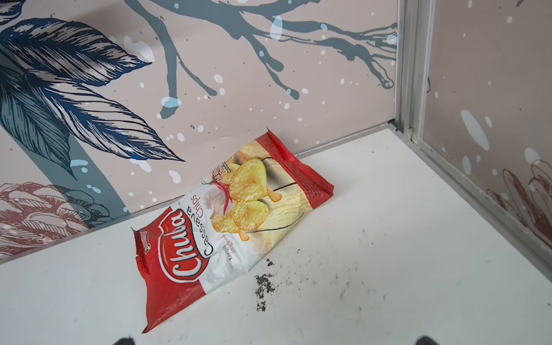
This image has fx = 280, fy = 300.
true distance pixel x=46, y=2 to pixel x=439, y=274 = 0.57 metres
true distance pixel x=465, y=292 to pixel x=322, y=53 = 0.37 metres
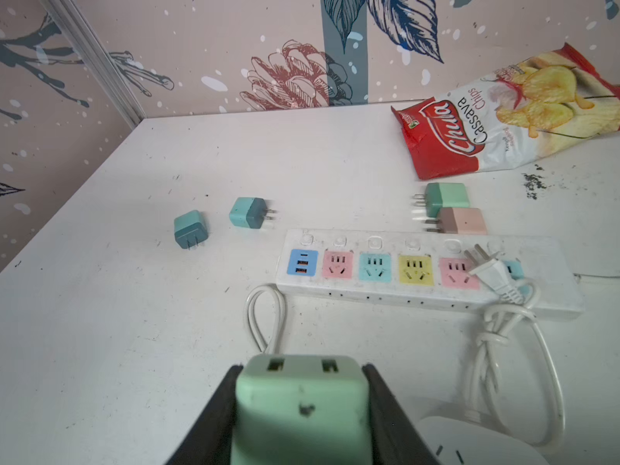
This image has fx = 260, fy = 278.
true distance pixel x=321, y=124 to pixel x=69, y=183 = 0.60 metres
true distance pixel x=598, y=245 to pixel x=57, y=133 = 0.95 metres
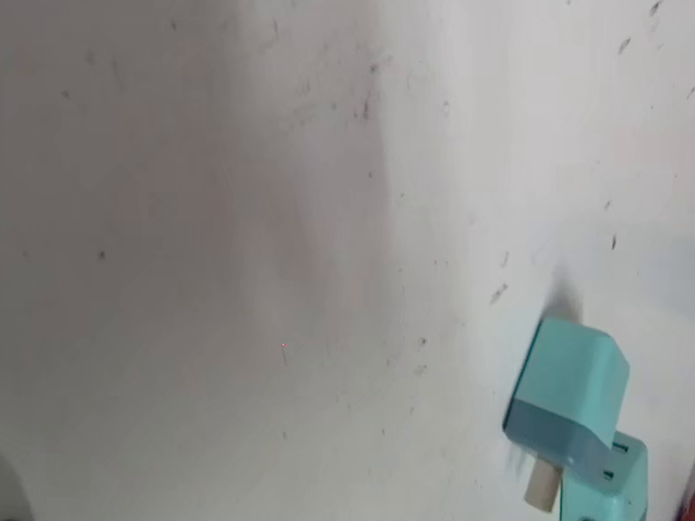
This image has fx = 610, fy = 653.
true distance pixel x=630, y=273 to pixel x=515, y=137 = 0.16 metres
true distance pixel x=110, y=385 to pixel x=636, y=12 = 0.25 metres
